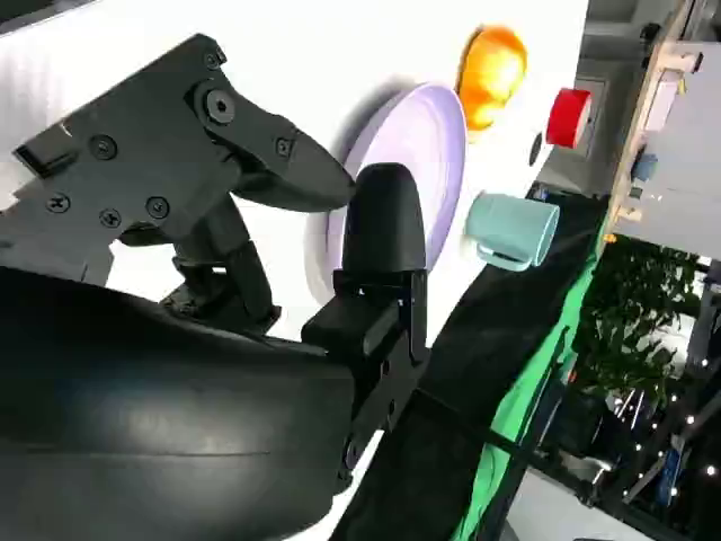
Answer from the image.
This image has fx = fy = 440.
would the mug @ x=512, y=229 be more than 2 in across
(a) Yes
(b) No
a
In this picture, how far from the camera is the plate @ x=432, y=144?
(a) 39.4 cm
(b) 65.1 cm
a
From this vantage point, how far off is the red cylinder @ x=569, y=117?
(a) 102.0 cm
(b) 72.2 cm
b
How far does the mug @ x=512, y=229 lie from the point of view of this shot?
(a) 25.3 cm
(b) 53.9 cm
b
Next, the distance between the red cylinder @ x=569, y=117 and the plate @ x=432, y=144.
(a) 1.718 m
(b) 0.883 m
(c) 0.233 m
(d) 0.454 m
d
